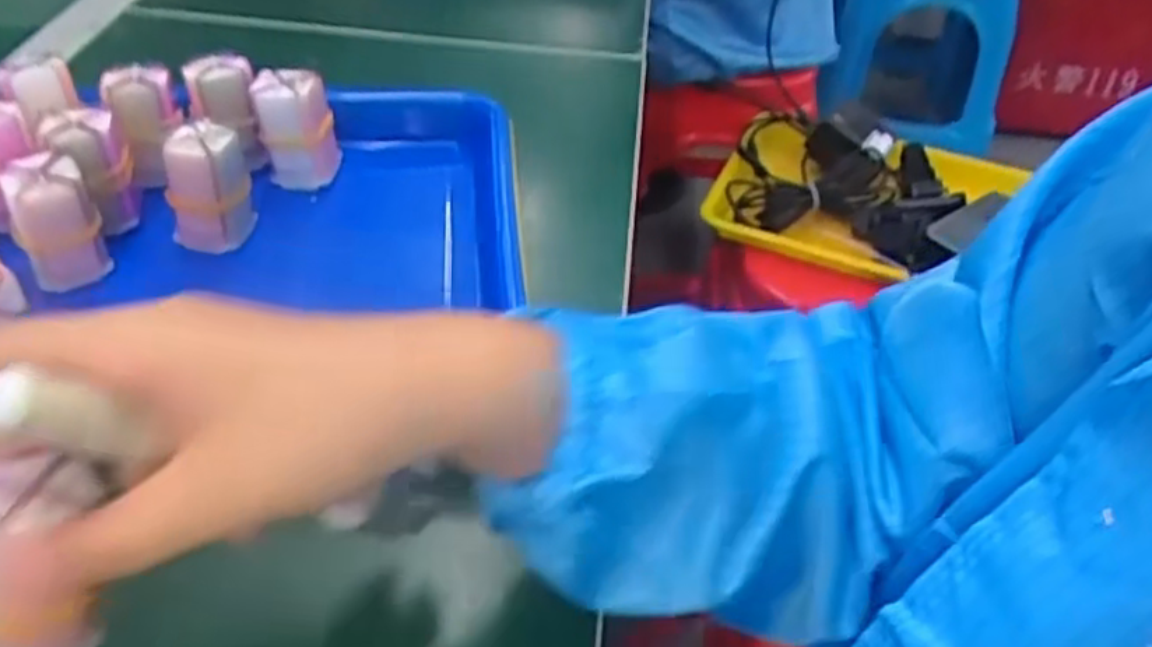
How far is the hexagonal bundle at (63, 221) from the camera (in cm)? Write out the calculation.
Opposite edges: (22, 156), (83, 287)
True size ≈ 6.5 cm
Size in the image = sqrt((83 - 22)^2 + (287 - 156)^2) = 145 px
Focal length ≈ 940 px
Depth = focal length * true size / size in the image = 940 * 6.5 / 145 = 42.1 cm
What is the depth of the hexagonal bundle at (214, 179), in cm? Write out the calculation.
Opposite edges: (194, 120), (224, 253)
True size ≈ 6.6 cm
Size in the image = sqrt((224 - 194)^2 + (253 - 120)^2) = 136 px
Depth = focal length * true size / size in the image = 940 * 6.6 / 136 = 45.6 cm
